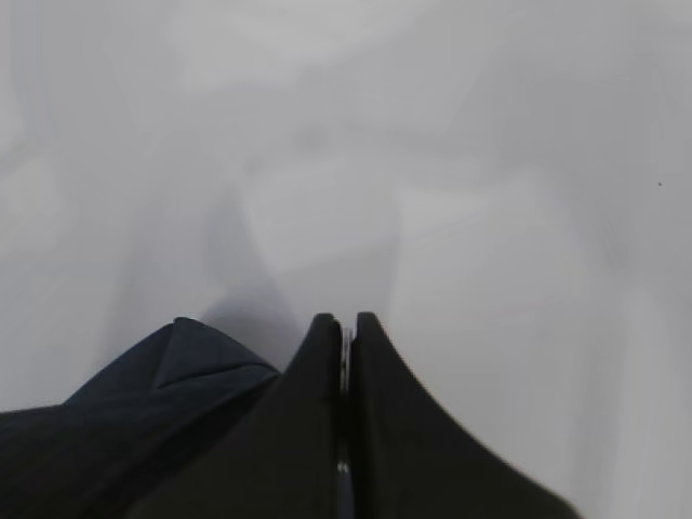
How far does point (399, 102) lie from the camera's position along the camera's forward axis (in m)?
0.265

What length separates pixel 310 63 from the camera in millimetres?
280

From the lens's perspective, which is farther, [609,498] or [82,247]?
[82,247]

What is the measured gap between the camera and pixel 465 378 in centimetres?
23.2

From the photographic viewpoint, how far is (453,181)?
0.251 meters

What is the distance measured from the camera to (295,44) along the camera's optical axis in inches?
11.18

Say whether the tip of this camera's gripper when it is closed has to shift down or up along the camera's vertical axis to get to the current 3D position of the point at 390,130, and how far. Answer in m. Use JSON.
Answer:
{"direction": "up", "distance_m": 0.080}

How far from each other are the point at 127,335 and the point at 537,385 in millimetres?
196

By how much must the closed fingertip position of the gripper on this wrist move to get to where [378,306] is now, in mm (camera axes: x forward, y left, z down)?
(125, -15, 6)

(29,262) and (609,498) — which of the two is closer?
(609,498)

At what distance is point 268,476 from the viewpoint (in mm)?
64

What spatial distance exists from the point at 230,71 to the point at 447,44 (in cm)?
11.6

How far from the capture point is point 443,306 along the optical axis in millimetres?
240

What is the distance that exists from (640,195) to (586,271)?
4.1 centimetres

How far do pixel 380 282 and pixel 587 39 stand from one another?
0.150 m

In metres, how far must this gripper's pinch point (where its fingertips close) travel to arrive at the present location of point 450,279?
0.130

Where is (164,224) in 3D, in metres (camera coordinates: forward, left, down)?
(0.278, 0.096, -0.008)

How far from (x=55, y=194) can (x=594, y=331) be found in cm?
28.2

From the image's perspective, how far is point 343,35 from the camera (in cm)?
27.9

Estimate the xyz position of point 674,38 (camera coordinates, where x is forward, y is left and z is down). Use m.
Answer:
(0.243, -0.148, -0.092)

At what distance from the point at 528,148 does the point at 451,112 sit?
0.040 metres

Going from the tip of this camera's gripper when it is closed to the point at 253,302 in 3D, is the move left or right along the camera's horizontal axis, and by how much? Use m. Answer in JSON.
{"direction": "left", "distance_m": 0.045}

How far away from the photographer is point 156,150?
29.0 cm

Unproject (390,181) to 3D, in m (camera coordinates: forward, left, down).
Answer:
(0.258, -0.021, -0.029)
